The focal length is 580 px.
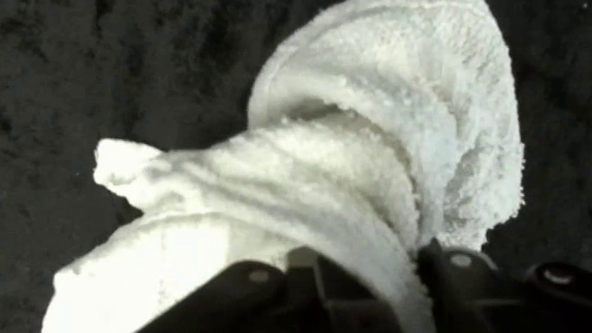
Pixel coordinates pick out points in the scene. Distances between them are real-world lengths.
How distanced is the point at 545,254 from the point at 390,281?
0.11 meters

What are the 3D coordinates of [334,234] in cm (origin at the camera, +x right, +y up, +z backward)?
(0.9, -1.5, -13.0)

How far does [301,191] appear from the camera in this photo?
0.14 metres

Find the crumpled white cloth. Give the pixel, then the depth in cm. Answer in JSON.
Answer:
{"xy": [309, 171], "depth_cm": 14.0}

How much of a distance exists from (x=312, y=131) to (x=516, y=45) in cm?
7.9

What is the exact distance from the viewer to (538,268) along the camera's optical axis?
0.415 ft

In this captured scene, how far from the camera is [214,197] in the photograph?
143mm

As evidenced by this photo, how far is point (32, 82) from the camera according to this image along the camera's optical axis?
0.19 meters

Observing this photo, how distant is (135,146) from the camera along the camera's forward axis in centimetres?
19.2

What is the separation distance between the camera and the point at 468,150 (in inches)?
6.21

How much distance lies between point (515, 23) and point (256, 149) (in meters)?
0.09

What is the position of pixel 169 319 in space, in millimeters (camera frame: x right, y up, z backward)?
(-23, -28, -106)

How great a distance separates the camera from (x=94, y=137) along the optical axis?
0.20 metres

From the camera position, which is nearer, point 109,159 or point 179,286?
point 179,286

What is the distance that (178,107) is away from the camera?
192mm

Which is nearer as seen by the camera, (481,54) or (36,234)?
(481,54)

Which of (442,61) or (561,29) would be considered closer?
(442,61)

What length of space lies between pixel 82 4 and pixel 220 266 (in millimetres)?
98
